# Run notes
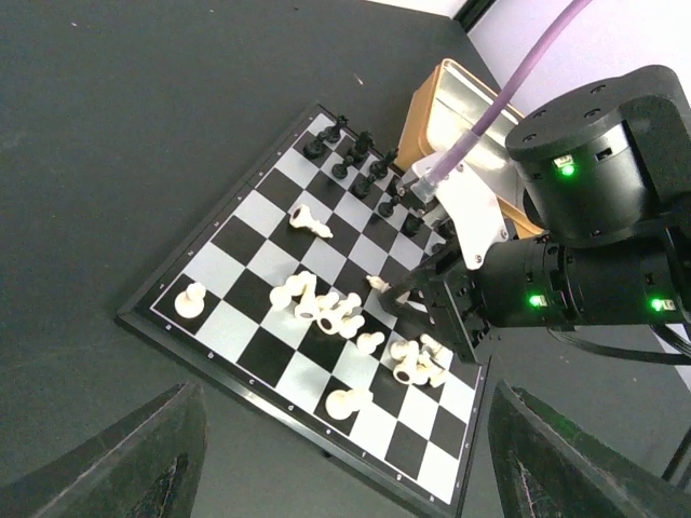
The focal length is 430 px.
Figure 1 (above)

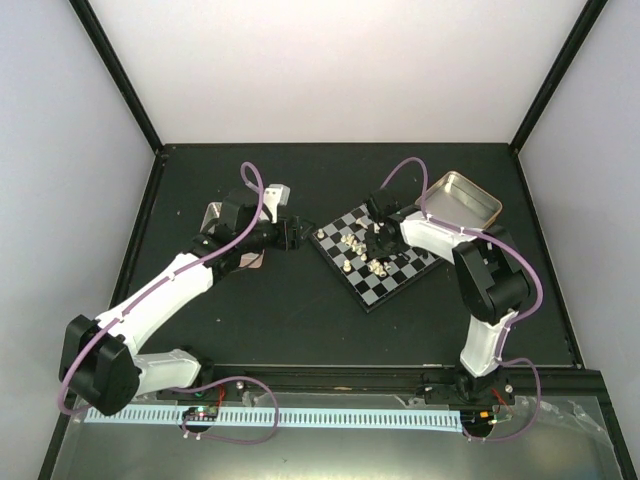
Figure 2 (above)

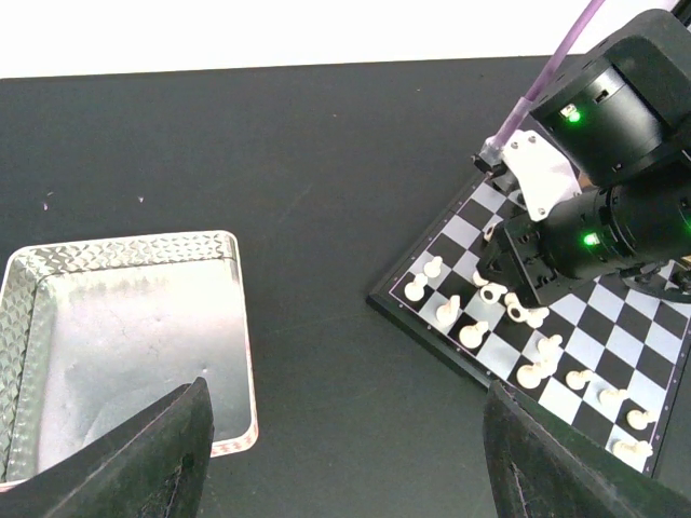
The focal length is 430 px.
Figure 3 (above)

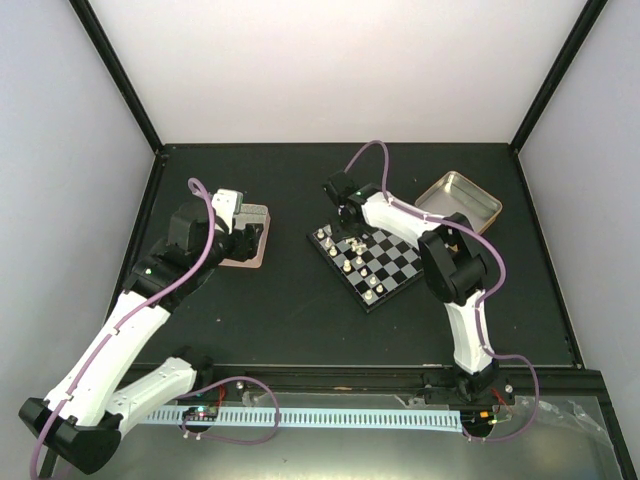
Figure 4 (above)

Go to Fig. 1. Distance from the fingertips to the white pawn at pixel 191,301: 20.1 centimetres.
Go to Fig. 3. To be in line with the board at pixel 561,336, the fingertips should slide 19.7 centimetres right.
